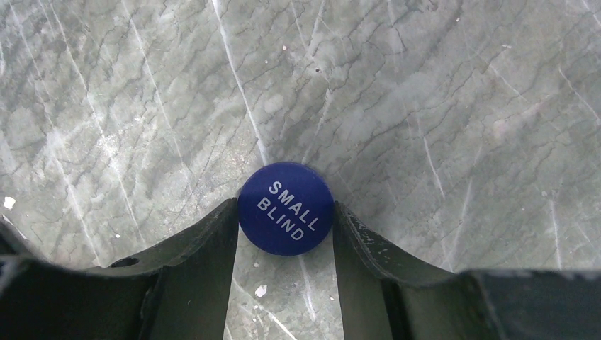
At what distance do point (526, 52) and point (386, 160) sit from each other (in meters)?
0.08

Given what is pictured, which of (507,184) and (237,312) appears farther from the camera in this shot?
(237,312)

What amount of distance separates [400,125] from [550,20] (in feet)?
0.25

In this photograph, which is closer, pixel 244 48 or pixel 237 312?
pixel 244 48

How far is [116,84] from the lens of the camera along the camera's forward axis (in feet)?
0.48

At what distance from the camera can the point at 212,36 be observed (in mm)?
140

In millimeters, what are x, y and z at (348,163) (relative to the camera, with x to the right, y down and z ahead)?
(24, -4, 148)

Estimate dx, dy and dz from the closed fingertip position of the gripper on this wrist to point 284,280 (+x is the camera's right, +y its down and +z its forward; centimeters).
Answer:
(-0.2, 4.0, 1.3)

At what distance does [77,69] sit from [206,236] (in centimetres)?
11.6

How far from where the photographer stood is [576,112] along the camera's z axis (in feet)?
0.45

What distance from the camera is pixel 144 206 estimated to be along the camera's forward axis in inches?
6.23

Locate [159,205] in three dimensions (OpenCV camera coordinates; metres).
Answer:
(-0.072, 0.018, 0.158)

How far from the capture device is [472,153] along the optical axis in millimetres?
144

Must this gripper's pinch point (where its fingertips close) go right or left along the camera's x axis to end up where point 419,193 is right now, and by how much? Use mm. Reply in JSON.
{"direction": "right", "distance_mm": 65}

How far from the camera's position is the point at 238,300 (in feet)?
0.55

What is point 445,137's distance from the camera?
0.470 ft

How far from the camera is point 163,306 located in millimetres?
61

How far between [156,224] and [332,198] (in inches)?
3.67

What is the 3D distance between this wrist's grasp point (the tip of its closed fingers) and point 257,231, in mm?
19

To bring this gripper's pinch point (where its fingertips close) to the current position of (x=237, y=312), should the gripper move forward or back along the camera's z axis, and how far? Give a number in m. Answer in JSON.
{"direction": "forward", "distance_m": 0.019}

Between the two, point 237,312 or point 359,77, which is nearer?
point 359,77

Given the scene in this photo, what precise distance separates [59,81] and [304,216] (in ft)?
0.45

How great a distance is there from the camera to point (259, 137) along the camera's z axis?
5.83 inches

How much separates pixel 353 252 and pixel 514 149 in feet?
0.35

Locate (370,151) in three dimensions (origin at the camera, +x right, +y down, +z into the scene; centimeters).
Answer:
(3.4, -1.0, 14.7)
